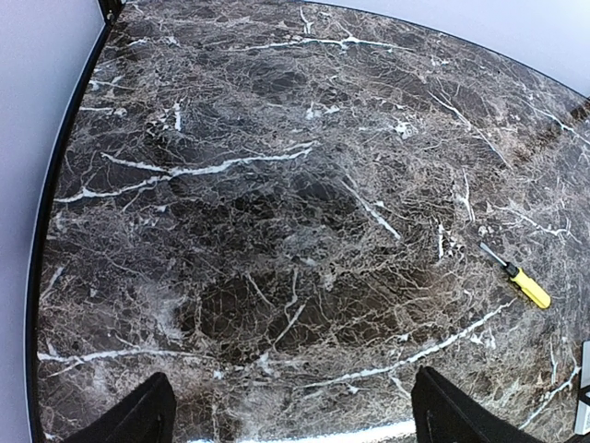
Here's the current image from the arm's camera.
Input: left or right to line up w/ the yellow-handled screwdriver seen at (529, 286)?
Output: right
Input: find the forward offset of the yellow-handled screwdriver seen at (529, 286) from the fingertips along the tool axis
(Unit: centimetres) Round it.
Output: 19
